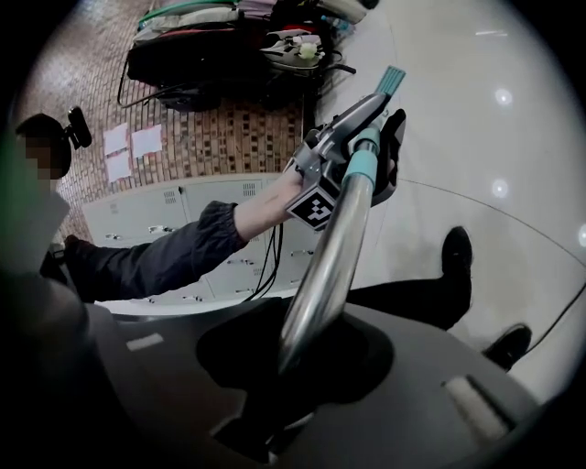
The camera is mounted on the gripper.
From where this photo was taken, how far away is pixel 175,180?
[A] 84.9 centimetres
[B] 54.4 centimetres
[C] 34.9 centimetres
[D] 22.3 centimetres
[B] 54.4 centimetres
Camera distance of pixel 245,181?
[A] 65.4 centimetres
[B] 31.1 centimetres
[A] 65.4 centimetres
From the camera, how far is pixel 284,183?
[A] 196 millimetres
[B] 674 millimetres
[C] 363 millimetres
[A] 196 millimetres
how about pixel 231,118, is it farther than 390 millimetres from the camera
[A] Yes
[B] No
[A] Yes
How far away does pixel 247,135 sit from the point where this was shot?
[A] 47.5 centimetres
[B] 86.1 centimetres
[B] 86.1 centimetres
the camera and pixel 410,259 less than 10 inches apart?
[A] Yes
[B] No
[B] No
